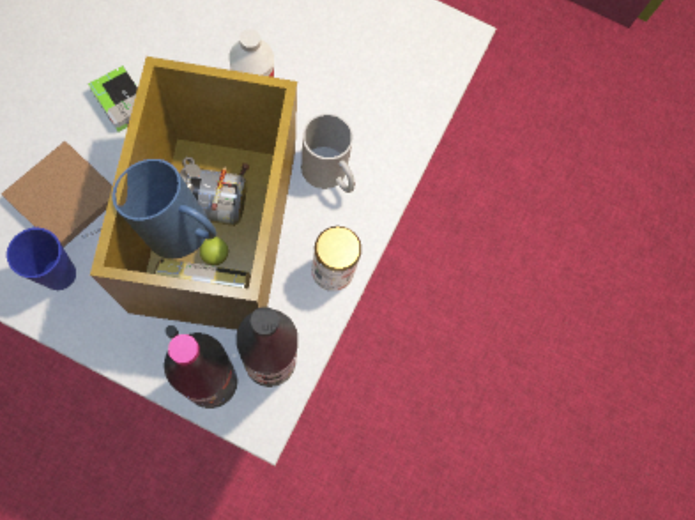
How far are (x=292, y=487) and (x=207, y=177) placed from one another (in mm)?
879

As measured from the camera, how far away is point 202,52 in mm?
1191

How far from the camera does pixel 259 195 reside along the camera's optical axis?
3.692 feet

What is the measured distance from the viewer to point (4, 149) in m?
1.115

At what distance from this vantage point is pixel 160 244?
35.91 inches

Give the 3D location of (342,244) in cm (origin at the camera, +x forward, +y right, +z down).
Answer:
(98.9, -0.8, -2.1)

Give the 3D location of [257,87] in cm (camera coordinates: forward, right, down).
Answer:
(94.9, -12.0, -22.8)

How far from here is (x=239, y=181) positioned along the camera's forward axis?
3.453ft

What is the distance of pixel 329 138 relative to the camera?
1.126m

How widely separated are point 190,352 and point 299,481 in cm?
98.9

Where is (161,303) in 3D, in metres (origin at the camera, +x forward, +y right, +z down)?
(0.952, -0.246, 0.057)

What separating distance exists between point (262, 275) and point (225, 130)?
31.1cm

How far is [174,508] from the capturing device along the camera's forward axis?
1.613 metres

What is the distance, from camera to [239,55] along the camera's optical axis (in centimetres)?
104.4

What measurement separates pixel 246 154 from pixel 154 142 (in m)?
0.178

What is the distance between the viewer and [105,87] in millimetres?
1127
